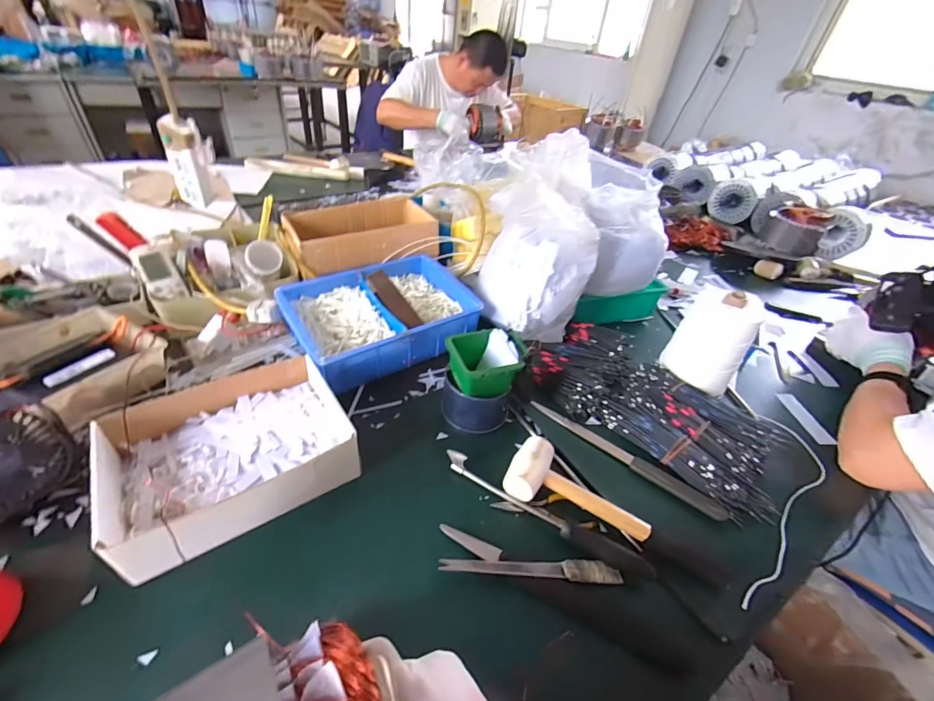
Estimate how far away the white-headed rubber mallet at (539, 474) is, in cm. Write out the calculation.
Edge pixels: (523, 442), (643, 542)
Real size ≈ 19.0 cm
Apparent size = √((643 − 523)² + (542 − 442)²) = 156 px
Focal length ≈ 400 px
Distance from the camera = focal length × real size ÷ apparent size = 400 × 19.0 ÷ 156 = 48.7 cm
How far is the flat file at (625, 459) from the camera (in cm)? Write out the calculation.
Edge pixels: (530, 402), (727, 518)
Real size ≈ 32.2 cm
Apparent size = √((727 − 530)² + (518 − 402)²) = 229 px
Distance from the camera = focal length × real size ÷ apparent size = 400 × 32.2 ÷ 229 = 56.2 cm
